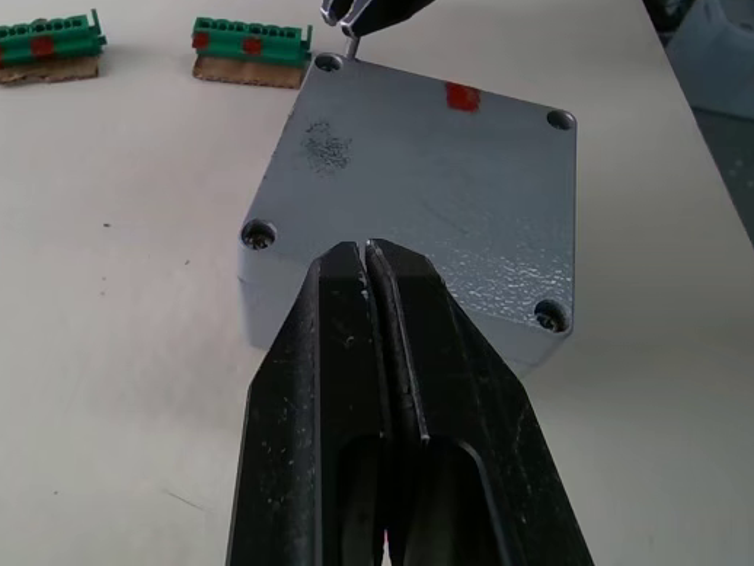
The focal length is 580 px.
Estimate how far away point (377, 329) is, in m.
0.070
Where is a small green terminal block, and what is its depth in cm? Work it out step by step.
Position in the image: (60, 38)
Opposite edges: (35, 20), (41, 60)
Span in the image = √((41 − 35)² + (60 − 20)²) = 40 px
True span ≈ 1.6 cm
Depth = focal length × true span ÷ span in the image = 580 × 1.6 ÷ 40 = 23.2 cm
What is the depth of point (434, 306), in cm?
7.3
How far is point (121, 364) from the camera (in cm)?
16.4
